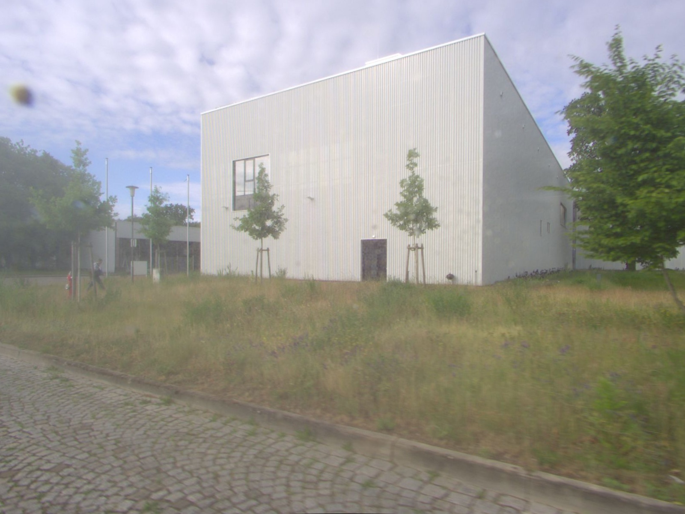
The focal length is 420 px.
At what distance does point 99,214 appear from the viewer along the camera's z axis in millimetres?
14412

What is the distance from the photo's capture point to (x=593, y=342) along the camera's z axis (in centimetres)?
572

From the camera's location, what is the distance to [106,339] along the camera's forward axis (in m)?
7.92

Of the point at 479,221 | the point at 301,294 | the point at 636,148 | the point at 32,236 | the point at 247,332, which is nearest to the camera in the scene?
the point at 636,148

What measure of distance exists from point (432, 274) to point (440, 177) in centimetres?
585

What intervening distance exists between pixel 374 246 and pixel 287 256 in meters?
7.75

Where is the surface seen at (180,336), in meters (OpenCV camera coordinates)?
(-3.04, 1.45, 7.88)

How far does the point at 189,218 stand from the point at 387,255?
16.7 m

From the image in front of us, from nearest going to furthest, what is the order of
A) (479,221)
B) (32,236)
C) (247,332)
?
1. (247,332)
2. (479,221)
3. (32,236)

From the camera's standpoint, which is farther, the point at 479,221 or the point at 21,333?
the point at 479,221

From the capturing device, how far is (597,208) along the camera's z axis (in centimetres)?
721

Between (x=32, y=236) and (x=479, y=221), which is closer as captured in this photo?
(x=479, y=221)

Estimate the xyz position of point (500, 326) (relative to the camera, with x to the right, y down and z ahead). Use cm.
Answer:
(318, 133, 842)

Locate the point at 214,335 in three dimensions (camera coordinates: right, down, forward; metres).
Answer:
(-2.42, 1.42, 7.94)

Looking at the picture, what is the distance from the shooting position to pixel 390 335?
25.7 ft

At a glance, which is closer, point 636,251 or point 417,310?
point 636,251

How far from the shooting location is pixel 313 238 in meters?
31.5

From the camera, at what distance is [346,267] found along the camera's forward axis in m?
29.9

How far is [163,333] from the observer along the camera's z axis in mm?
8295

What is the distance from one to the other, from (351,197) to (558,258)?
40.5 metres

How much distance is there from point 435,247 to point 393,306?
17.2 metres

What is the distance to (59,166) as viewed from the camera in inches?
1976

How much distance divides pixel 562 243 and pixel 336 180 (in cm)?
4436
